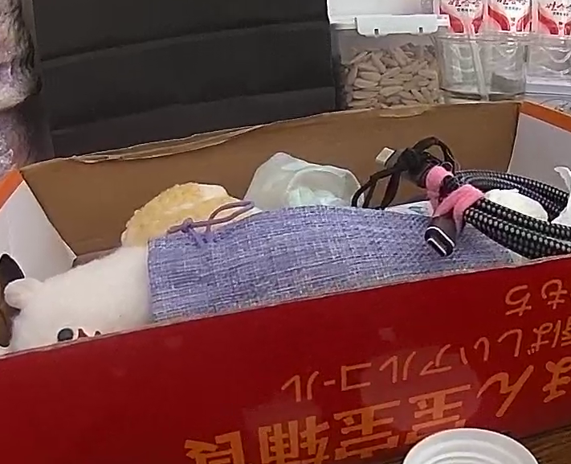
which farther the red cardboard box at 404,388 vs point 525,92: Point 525,92.
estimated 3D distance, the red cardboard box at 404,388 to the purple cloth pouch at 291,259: 2.9in.
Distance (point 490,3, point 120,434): 24.0in.
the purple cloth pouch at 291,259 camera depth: 8.7in.
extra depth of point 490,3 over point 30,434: 18.1in.
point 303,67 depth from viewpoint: 20.9in.
